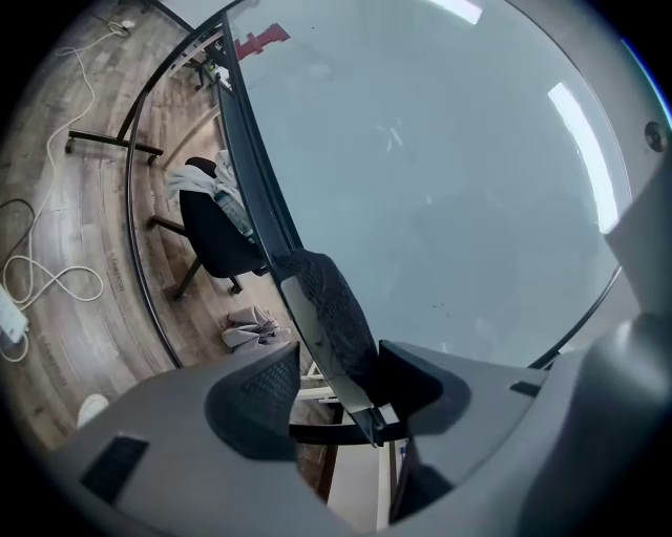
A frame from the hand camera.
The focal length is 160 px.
[request] Find the depth of the point at 235,158.
A: 5.7cm B: 3.3cm C: 9.9cm
[reply] C
[request] From the camera's point of view, is the point at 236,308 or the point at 244,148 farther away?
A: the point at 236,308 B: the point at 244,148
[reply] A
[request] what is distance of the point at 354,257 to the camera
A: 13.8cm B: 2.4cm C: 4.3cm D: 7.7cm
[reply] A
[request] Depth estimate for the point at 425,169, please.
A: 21.7cm B: 11.4cm
[reply] B
[request] How far do you reckon the point at 244,148 is from the point at 354,257?
A: 23.2cm B: 36.4cm C: 14.8cm
[reply] C
[request] Distance of the point at 273,170 from the lens?
A: 21.6cm B: 5.3cm C: 8.5cm D: 13.6cm
[reply] D
[request] Depth estimate for the point at 204,214, please.
A: 16.4cm B: 27.6cm C: 46.3cm D: 77.6cm
[reply] C
